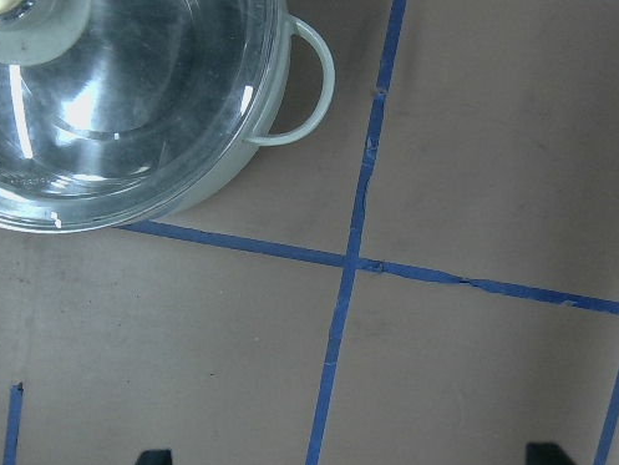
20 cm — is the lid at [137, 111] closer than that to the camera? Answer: Nope.
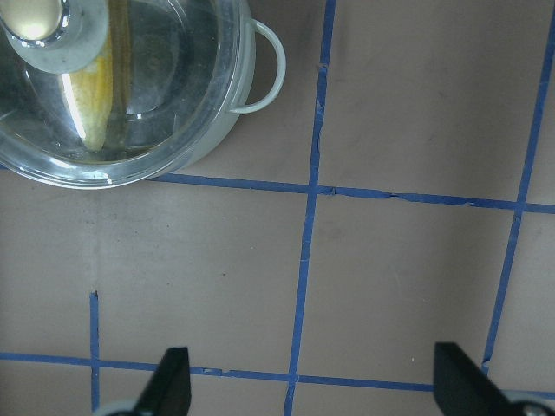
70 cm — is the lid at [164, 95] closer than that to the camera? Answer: Yep.
